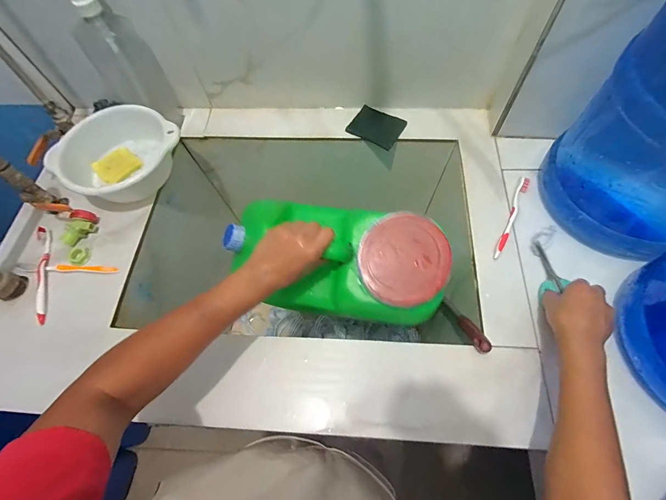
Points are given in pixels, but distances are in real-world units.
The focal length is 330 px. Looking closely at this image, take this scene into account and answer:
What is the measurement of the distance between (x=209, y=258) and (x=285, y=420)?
41.6cm

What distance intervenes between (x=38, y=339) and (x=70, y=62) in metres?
0.526

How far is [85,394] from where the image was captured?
12.66 inches

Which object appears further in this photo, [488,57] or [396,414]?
[488,57]

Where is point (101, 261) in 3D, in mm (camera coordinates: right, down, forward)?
(-418, 21, 601)

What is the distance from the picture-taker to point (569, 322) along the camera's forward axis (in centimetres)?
40.9

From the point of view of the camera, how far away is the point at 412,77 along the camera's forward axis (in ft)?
2.060

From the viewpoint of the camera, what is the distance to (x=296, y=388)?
0.494 m

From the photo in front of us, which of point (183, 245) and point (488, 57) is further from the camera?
point (183, 245)

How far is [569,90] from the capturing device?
55.5cm

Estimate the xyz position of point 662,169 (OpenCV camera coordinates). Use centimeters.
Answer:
(42.4, -10.3, 42.7)

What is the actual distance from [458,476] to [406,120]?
1162 mm

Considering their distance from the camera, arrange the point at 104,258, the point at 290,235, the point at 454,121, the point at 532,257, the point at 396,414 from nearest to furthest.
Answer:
the point at 290,235
the point at 396,414
the point at 532,257
the point at 104,258
the point at 454,121

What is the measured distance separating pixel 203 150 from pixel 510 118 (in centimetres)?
63.1

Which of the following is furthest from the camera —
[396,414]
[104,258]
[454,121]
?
[454,121]

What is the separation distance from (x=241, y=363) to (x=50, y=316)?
34.6cm

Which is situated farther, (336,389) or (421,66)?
(421,66)

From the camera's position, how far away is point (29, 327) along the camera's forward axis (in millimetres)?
550

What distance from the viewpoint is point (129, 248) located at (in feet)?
1.959

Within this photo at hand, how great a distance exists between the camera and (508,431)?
1.417ft

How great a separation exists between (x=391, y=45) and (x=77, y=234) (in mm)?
658

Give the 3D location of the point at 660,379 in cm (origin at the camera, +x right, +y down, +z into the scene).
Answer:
(42.3, 16.7, 42.9)

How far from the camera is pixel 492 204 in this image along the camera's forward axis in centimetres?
58.8
